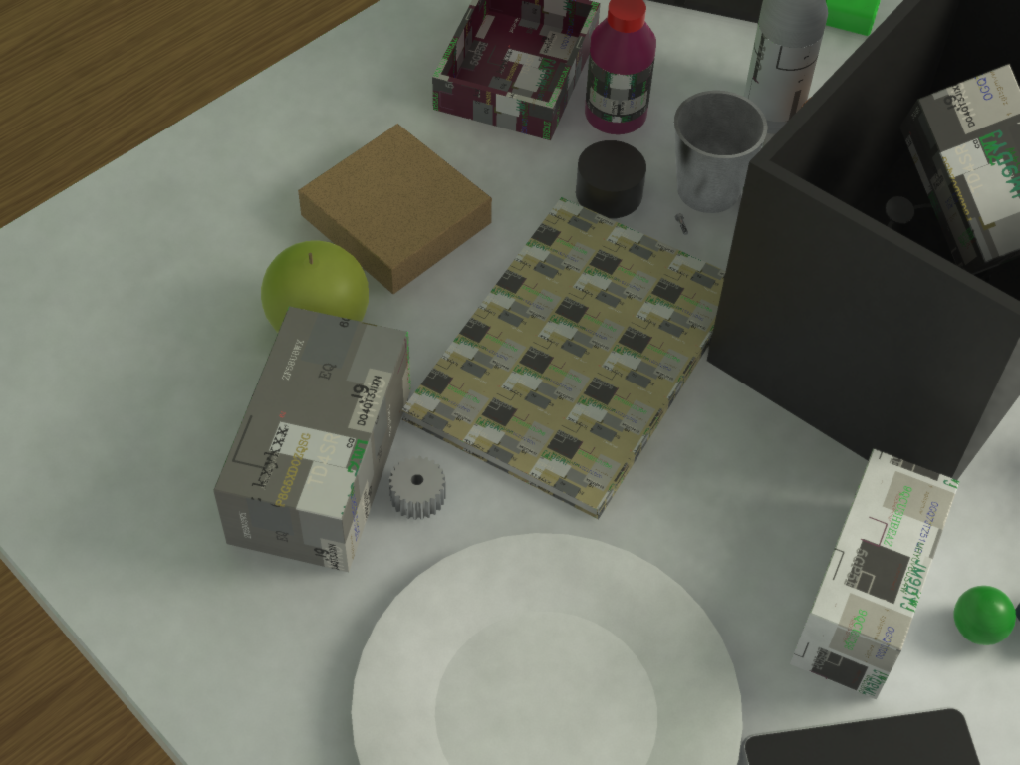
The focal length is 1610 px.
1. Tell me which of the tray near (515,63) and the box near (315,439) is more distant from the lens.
Looks like the tray.
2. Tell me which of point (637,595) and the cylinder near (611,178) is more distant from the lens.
Looks like the cylinder near (611,178).
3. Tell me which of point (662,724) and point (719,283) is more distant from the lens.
Looks like point (719,283).
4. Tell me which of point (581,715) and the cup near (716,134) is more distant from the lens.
Looks like the cup near (716,134).
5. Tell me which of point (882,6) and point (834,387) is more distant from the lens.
Looks like point (882,6).
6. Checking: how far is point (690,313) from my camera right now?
About 1.22 m.
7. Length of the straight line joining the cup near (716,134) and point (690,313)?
Roughly 0.17 m.
